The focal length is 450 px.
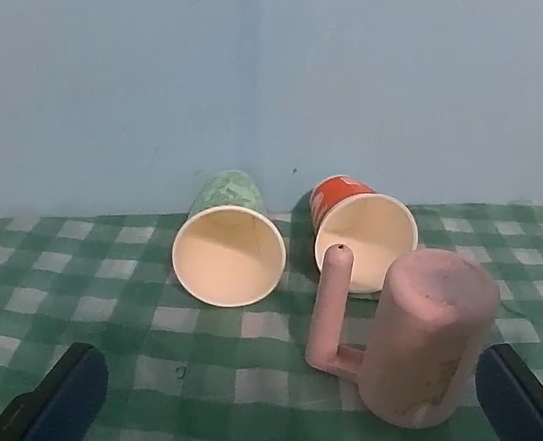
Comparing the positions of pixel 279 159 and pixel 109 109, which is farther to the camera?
pixel 279 159

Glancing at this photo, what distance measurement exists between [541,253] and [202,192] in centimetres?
36.6

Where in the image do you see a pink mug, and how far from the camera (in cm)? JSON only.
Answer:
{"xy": [427, 340], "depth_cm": 21.7}

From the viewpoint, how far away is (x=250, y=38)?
40.3 centimetres

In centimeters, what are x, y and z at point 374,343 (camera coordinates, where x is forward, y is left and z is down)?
(24.9, -6.0, 7.2)

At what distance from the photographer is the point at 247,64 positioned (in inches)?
16.40

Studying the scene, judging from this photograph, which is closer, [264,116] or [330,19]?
[330,19]

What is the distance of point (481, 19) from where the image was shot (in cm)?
39.9

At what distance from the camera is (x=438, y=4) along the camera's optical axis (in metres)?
0.39

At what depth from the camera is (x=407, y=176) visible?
48.8cm

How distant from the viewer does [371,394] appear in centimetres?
26.1

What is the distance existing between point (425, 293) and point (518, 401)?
0.14 m

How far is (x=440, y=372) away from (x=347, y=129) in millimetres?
294

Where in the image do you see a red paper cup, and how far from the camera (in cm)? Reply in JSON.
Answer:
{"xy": [362, 230], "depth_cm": 38.1}

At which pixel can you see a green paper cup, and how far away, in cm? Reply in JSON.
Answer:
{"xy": [229, 245], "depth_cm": 37.9}

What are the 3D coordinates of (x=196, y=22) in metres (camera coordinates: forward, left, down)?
(0.392, 0.072, -0.188)

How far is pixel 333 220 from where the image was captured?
1.172 feet

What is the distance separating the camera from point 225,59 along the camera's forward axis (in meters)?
0.41

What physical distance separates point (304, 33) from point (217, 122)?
0.412 ft
